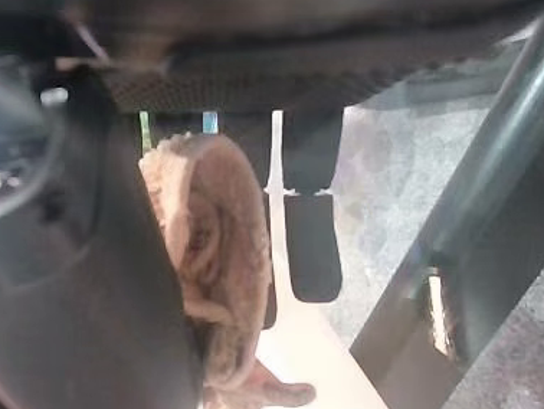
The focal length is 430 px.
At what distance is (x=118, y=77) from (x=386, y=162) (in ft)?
2.590

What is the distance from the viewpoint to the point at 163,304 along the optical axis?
7.5 centimetres

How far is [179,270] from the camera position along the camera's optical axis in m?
0.090

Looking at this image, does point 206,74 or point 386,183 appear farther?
point 386,183

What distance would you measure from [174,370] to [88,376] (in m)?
0.019

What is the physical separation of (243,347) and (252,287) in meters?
0.014

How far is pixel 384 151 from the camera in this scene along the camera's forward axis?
82.1 centimetres

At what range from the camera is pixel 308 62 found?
64 mm

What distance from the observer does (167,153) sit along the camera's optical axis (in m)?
0.090

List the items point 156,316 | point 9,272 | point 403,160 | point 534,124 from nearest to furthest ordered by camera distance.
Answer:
1. point 9,272
2. point 156,316
3. point 534,124
4. point 403,160

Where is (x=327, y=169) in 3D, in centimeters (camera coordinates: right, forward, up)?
(1.6, 13.4, 1.0)

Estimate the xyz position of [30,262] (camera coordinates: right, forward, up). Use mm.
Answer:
(-31, 52, -7)

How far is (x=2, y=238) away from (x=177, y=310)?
0.124ft

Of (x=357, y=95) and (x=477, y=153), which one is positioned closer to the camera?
(x=357, y=95)

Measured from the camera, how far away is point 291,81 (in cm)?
7.1

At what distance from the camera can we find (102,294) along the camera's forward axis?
2.38 inches

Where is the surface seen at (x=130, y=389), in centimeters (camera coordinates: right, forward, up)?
(-2.6, 7.4, -3.4)

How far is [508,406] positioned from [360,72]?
66.2cm

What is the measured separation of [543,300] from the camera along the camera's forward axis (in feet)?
1.951

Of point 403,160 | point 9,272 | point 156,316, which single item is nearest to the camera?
point 9,272

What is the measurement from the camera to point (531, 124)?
271mm

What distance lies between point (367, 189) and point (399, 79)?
0.788 m

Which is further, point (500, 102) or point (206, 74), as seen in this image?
point (500, 102)
